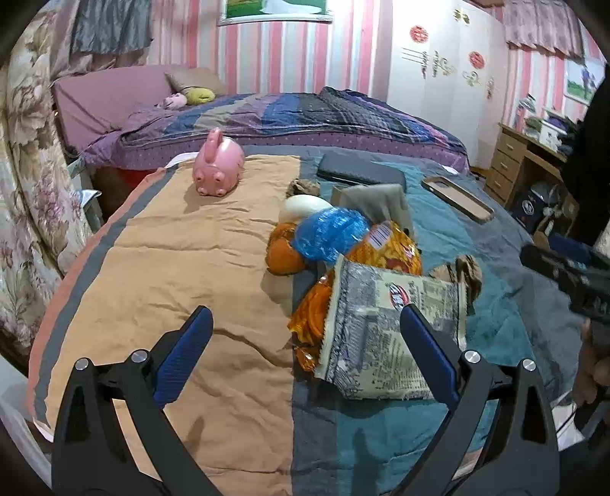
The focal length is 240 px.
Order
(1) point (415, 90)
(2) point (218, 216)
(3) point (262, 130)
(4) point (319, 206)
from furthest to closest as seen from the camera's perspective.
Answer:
(1) point (415, 90), (3) point (262, 130), (2) point (218, 216), (4) point (319, 206)

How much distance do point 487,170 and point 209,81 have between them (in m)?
3.430

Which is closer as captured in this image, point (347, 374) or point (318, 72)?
point (347, 374)

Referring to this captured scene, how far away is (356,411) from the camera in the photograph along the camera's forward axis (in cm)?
12.1

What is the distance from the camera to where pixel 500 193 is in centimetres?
160.4

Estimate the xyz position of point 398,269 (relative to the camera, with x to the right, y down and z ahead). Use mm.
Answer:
(73, 21, 175)

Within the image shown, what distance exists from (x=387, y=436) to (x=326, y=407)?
0.153 ft

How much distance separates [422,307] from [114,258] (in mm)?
312

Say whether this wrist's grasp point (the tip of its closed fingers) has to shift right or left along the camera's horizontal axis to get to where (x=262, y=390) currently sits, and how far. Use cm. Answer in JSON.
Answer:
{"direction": "left", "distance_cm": 2.7}

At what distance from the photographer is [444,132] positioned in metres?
0.949

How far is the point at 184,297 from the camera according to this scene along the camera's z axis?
0.177 metres

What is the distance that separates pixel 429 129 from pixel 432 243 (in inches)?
37.58

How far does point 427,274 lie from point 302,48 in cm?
287.5

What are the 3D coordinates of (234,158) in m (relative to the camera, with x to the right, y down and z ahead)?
(-0.103, -0.122, 0.318)

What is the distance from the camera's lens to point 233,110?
979 millimetres

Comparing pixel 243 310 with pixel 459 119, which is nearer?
pixel 243 310

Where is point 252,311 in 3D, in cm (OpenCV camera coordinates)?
(-4.2, 5.4, 17.8)

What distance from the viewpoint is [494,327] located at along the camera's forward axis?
6.38 inches

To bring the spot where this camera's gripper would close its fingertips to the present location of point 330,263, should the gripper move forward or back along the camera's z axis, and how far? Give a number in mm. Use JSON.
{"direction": "forward", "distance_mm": 52}

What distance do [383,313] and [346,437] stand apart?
88 millimetres

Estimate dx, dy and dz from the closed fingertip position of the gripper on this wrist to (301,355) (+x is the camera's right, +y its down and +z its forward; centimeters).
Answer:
(-0.2, 4.1, 1.6)

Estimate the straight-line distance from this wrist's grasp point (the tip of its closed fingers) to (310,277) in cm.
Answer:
8.6

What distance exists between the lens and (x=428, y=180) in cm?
40.6

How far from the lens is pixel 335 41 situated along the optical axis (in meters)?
1.933

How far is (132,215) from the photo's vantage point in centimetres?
27.1

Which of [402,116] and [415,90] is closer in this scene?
[402,116]

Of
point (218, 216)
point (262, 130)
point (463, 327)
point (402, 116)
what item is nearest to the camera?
point (463, 327)
